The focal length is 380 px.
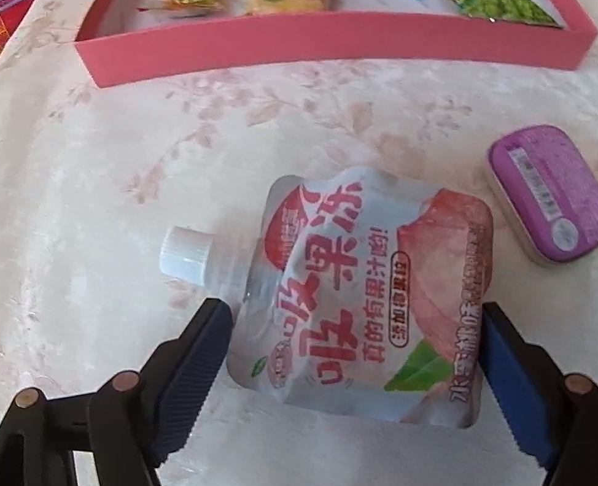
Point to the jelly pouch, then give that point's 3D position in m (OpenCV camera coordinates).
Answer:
[365,296], at (0.017, 0.014, 0.098)

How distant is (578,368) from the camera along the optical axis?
111 millimetres

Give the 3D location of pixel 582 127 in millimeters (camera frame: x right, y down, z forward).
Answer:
(147, -58, 148)

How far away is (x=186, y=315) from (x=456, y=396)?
0.297 feet

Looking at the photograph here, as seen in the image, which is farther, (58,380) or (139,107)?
(139,107)

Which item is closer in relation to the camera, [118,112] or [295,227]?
[295,227]

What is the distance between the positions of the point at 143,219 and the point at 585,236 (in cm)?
17.2

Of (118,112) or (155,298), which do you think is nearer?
(155,298)

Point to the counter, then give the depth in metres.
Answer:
(119, 216), 0.141 metres

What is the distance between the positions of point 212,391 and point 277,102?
0.119m

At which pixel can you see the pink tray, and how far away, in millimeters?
(333,44), 155 millimeters

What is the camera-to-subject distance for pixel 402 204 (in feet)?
0.337

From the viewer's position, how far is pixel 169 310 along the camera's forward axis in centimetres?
12.8

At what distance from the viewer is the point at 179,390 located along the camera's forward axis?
80 millimetres

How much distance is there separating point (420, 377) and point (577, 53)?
0.198 m

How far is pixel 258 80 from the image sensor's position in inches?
6.37

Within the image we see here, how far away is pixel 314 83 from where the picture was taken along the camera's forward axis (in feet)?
0.524

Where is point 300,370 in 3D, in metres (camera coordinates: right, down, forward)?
(0.000, 0.032, 0.090)

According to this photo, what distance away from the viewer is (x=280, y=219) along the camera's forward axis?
11.1 centimetres

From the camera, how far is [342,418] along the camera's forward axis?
0.113 metres
